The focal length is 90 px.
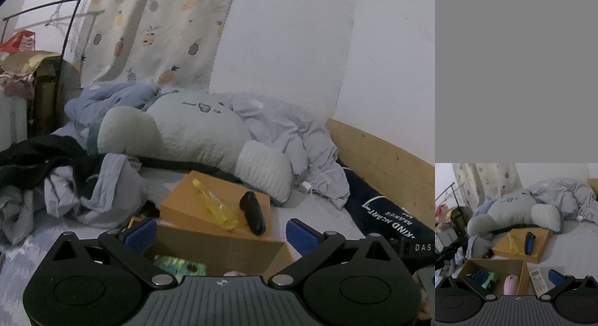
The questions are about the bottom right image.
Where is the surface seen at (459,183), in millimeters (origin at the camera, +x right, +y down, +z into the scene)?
(-1006, -1089, 1185)

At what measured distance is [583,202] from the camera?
0.66 m

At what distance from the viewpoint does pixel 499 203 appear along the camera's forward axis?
2.408 ft

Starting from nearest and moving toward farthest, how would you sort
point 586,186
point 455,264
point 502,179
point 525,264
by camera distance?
point 525,264 < point 455,264 < point 586,186 < point 502,179

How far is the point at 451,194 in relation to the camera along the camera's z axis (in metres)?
1.29

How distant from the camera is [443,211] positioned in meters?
1.43

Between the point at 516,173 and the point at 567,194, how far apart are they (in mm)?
784

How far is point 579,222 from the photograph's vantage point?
60.3cm

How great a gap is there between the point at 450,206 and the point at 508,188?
1284 mm

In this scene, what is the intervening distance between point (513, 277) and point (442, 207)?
211.3 cm

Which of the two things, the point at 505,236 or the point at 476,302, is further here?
the point at 505,236

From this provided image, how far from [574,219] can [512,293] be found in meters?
0.72

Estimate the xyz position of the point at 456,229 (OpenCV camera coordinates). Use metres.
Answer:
(-1.009, -0.252, 1.337)

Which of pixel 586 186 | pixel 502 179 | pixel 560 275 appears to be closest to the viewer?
pixel 560 275

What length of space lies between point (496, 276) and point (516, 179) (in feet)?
4.13

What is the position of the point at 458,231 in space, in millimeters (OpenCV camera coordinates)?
(-1000, -221, 1408)

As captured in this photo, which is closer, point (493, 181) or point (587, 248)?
point (587, 248)

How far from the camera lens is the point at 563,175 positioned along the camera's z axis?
2.902ft

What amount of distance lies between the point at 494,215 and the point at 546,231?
0.42 metres

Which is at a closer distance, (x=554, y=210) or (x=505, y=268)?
(x=505, y=268)

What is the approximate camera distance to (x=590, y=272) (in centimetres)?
28.2

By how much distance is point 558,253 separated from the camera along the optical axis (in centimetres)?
43.3

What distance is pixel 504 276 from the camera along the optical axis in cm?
41.1
